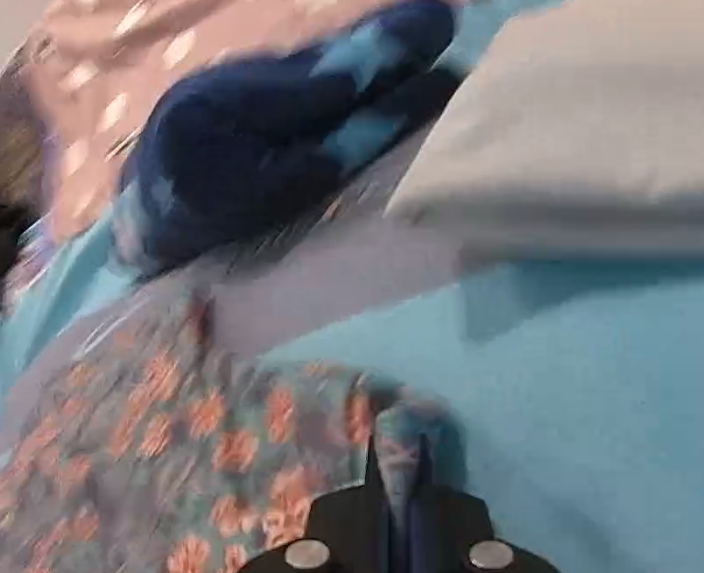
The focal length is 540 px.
Operator: How far would I have to move to get from pixel column 284, row 156 to pixel column 366, row 158 in a straight line (centimeters)? Answer in a sentence.
Robot: The 3D distance between pixel column 284, row 156 and pixel column 366, row 158 comes to 4.3 centimeters.
Operator: How far would I have to move to get from pixel column 382, row 228 to pixel column 55, row 552 in a straight line (centimeters)? Answer in a sentence.
Robot: The 3D distance between pixel column 382, row 228 and pixel column 55, row 552 comes to 21.7 centimeters.
Operator: How far would I have to move to get from pixel column 437, row 307 to pixel column 324, row 550 in a straight line (centimeters)? Answer in a sentence.
Robot: The 3D distance between pixel column 437, row 307 and pixel column 324, row 550 comes to 9.5 centimeters.
Operator: Please tell me the depth of pixel column 437, row 307 as seen from the camera. (in centimeters) Answer in a sentence.
Robot: Pixel column 437, row 307 has a depth from the camera of 16.2 centimeters.
Operator: what depth is pixel column 55, row 552 at
(in centimeters) Answer in a sentence.
Robot: Looking through the camera, pixel column 55, row 552 is about 21.1 centimeters away.
Operator: How far into the scene is pixel column 593, row 408, counting from the camera (centimeters)? Answer in a sentence.
Robot: The depth at pixel column 593, row 408 is 11.4 centimeters.
Operator: Pixel column 324, row 550 and pixel column 366, row 158: which one is nearer to the camera? Answer in a sentence.
Robot: Comparing how far pixel column 324, row 550 and pixel column 366, row 158 are from the camera, the nearer is pixel column 324, row 550.
Operator: Which is closer to where the photo was taken from, pixel column 284, row 156 or pixel column 382, row 228? Answer in a sentence.
Robot: Looking at pixel column 284, row 156 and pixel column 382, row 228, the camera sits closer to pixel column 382, row 228.
